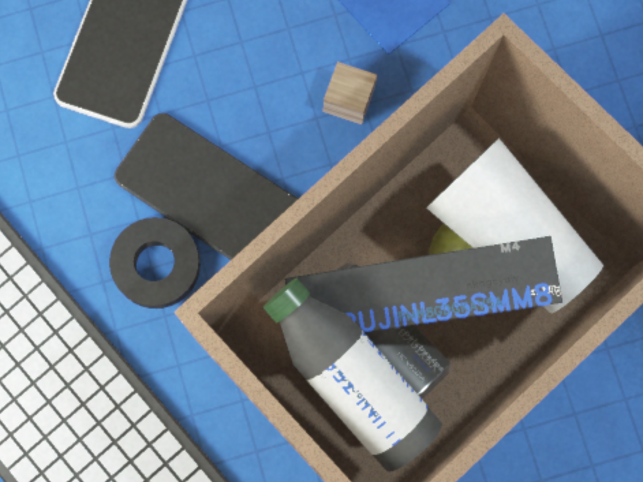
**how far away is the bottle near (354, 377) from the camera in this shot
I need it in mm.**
803 millimetres

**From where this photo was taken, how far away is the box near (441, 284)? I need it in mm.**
836 millimetres

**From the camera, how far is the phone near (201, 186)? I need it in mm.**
983 millimetres

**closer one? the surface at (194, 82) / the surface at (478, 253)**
The surface at (478, 253)

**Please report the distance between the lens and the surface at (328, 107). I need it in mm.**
987 millimetres

